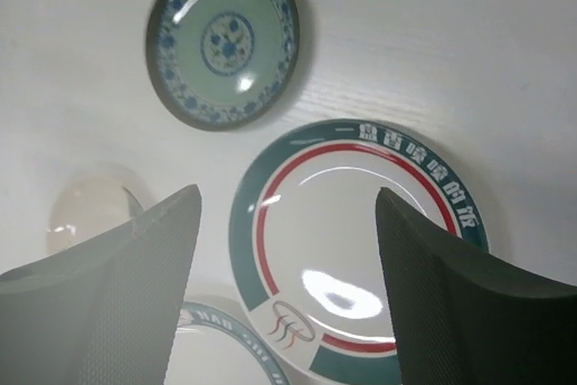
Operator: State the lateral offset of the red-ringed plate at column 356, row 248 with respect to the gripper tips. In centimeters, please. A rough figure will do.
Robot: Right: 4 cm
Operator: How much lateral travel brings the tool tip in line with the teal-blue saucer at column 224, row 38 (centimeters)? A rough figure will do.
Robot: Left: 6 cm
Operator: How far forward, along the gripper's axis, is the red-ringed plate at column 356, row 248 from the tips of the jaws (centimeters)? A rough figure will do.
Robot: 7 cm
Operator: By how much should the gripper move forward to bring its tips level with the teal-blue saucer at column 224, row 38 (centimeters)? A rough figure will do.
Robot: 22 cm
